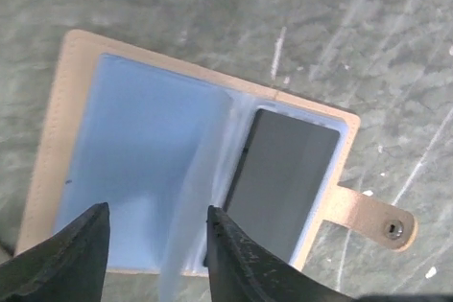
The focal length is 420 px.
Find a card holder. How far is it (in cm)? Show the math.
Location: (174, 138)
Edges: (42, 139), (416, 224)
Size in pixels = √((416 - 42)² + (224 - 139)²) = 384 px
Physical size ≈ 18.0 cm
Depth = focal length × physical size / size in pixels = 420 × 18.0 / 384 = 19.7 cm
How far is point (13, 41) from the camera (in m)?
0.156
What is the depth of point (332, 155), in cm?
22.6
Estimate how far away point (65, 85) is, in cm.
16.8
